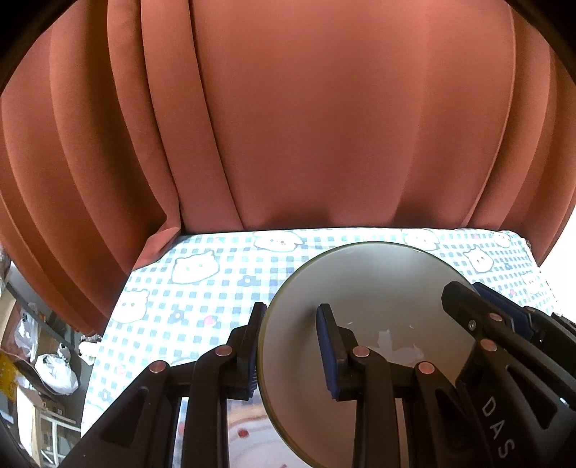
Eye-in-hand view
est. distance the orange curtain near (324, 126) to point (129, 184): 42.2 cm
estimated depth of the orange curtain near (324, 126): 32.1 cm
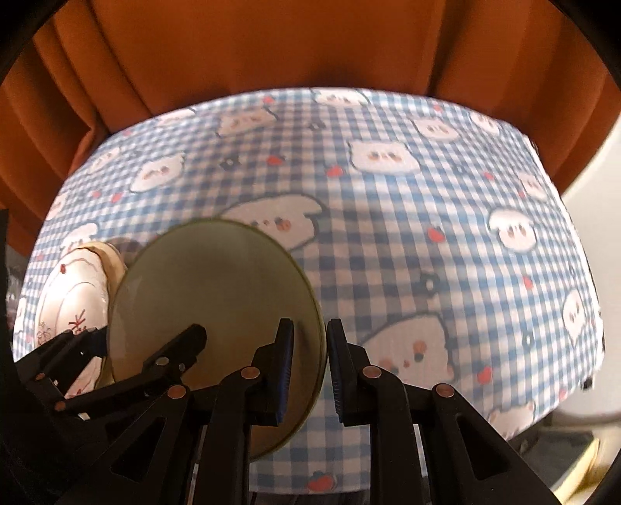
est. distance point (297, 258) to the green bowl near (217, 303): 10.7 cm
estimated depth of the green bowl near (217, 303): 13.6 cm
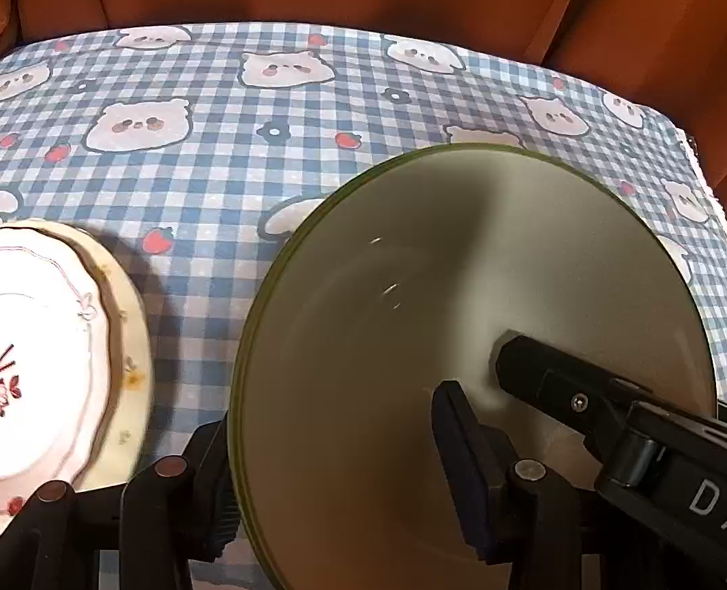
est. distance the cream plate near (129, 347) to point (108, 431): 4.3 cm
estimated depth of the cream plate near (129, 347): 18.1 cm
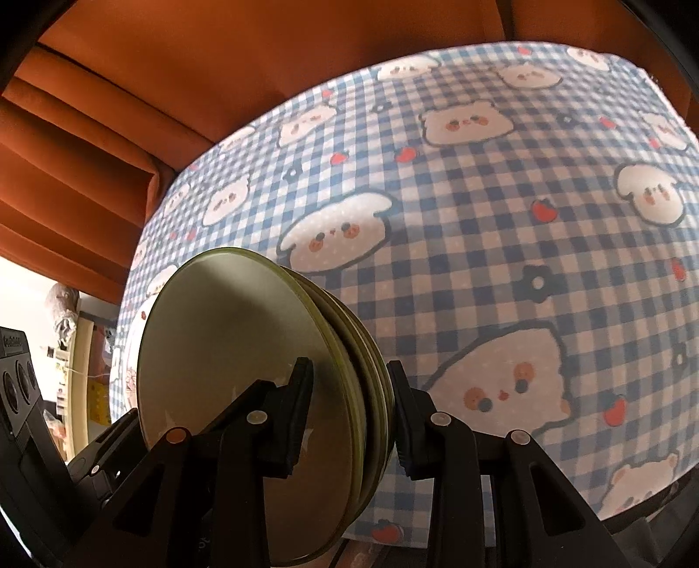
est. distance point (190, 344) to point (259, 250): 17.3 cm
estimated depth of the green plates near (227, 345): 12.8 cm
